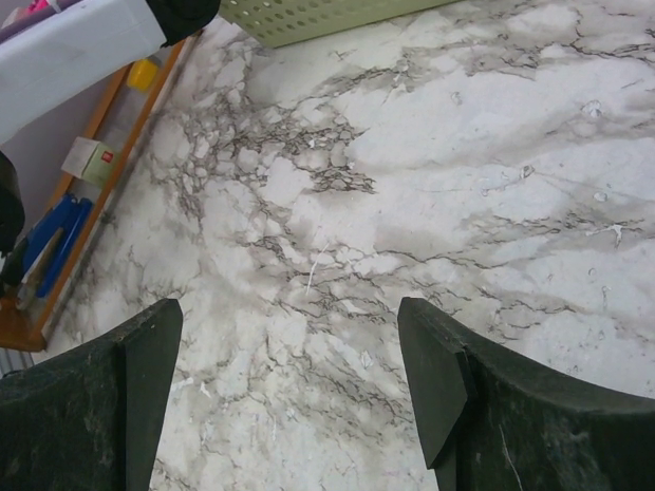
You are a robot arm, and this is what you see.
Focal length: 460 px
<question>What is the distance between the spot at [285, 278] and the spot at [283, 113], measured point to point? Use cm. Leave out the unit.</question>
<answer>16.9</answer>
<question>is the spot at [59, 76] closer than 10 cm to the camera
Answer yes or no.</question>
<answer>No</answer>
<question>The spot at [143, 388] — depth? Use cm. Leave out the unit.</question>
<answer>11.0</answer>
